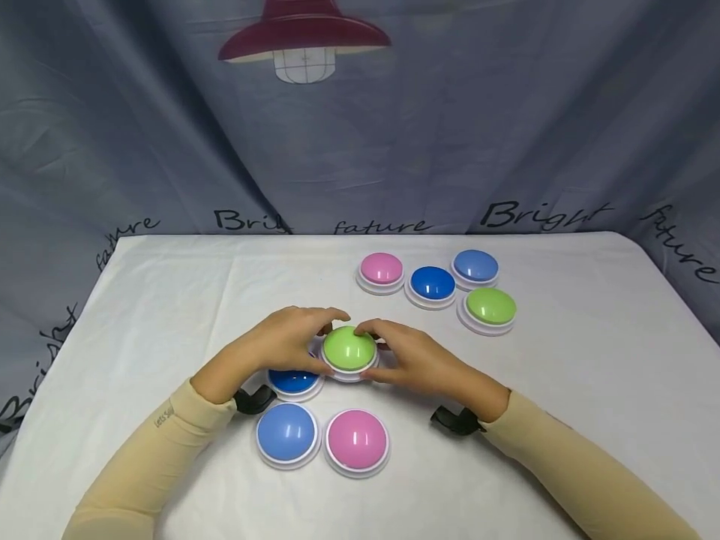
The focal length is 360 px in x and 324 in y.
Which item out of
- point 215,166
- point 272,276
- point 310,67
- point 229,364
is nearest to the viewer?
point 229,364

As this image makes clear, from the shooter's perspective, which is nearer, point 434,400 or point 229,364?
point 229,364

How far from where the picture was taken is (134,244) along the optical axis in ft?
2.194

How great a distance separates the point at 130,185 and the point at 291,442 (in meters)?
0.539

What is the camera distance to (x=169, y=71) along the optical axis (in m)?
0.421

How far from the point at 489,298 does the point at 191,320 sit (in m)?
0.488

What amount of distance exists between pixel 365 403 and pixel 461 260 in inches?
12.53

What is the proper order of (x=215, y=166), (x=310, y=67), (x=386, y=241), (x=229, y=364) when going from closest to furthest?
(x=229, y=364)
(x=310, y=67)
(x=215, y=166)
(x=386, y=241)

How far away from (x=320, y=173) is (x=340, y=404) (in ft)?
1.302

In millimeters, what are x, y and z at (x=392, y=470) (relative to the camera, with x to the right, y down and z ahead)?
(40, 277, 452)

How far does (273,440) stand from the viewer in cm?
44.2

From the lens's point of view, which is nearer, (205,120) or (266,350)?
(266,350)

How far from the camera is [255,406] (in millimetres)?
430

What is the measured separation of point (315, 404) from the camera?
0.478 m

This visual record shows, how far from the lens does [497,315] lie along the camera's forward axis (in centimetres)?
58.8

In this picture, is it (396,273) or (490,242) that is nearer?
(396,273)

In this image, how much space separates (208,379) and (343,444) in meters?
0.195

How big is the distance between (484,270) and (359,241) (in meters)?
0.232

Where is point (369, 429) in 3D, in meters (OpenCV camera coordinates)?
(0.012, 0.231, 0.469)

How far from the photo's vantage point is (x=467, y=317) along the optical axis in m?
0.590

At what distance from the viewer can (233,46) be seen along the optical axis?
1.326 feet

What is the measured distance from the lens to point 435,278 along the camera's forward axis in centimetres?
63.8

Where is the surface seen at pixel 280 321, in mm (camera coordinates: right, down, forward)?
(-99, 72, 438)
